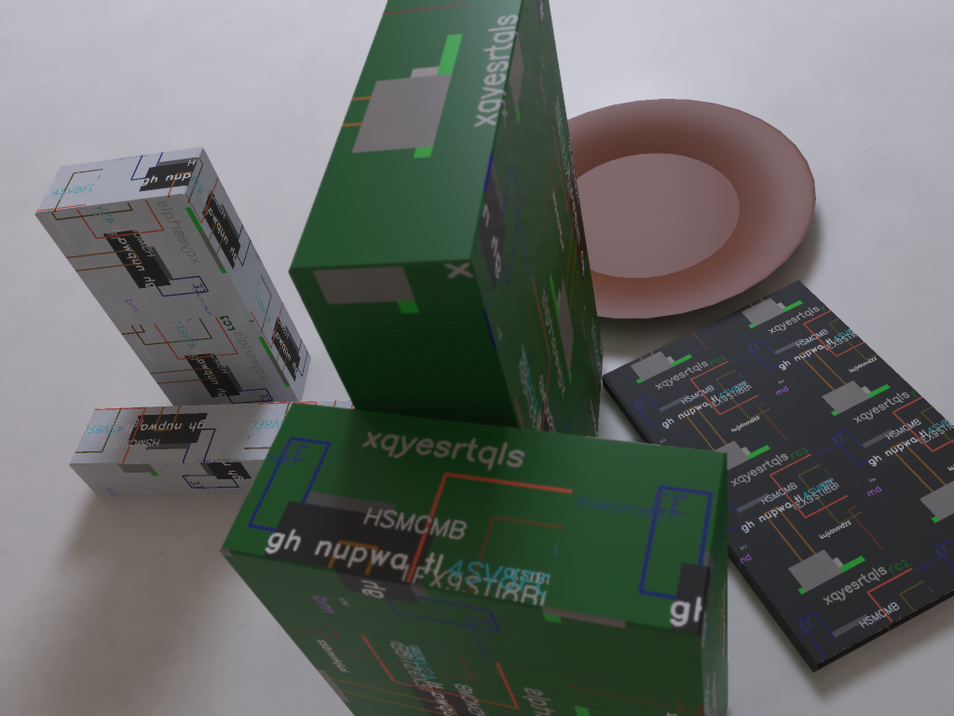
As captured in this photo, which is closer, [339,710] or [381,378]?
[381,378]

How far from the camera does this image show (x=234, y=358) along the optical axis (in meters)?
0.570

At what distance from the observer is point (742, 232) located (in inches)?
24.19

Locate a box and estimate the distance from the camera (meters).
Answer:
(456, 227), 0.272 meters

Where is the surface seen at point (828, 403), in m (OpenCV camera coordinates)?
(0.191, 0.025, 0.513)

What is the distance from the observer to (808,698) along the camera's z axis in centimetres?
42.6

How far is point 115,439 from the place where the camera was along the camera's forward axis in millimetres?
567

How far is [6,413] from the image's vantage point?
65.3 cm

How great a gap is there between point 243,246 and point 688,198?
304 mm

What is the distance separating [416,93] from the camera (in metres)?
0.321

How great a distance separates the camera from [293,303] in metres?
0.667

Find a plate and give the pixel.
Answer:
[685, 203]

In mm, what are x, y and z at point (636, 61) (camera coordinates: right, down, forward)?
(131, -243, 773)

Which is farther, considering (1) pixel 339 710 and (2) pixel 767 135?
(2) pixel 767 135

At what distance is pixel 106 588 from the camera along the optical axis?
541mm

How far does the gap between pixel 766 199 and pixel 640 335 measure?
5.30 inches

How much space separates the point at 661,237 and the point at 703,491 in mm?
380

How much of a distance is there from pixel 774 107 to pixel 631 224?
159mm
